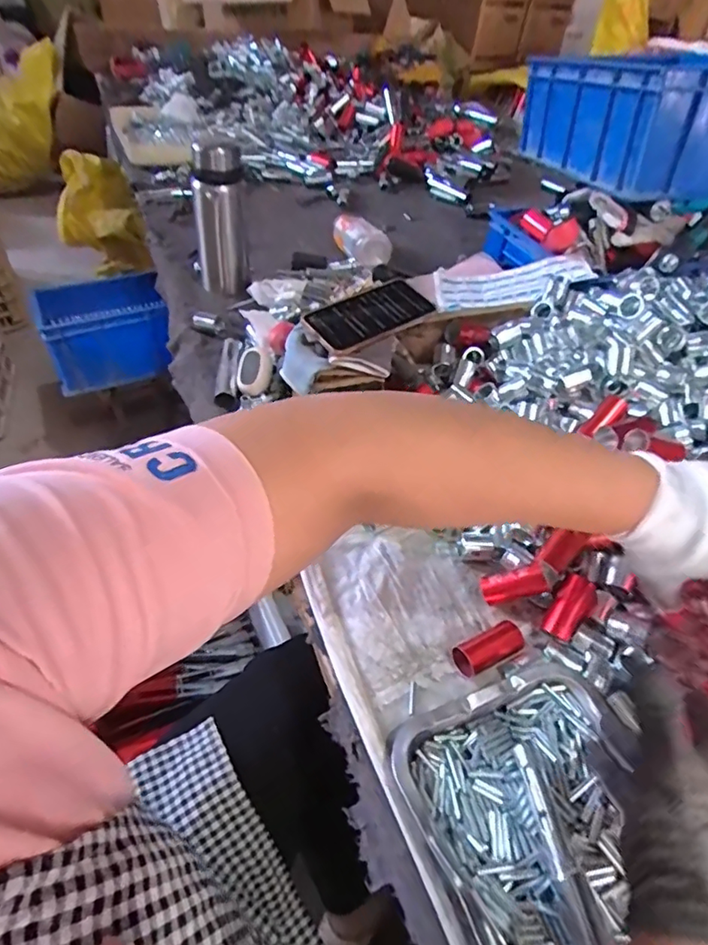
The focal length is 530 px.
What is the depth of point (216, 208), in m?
0.78
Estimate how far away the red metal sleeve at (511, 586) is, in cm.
51.3
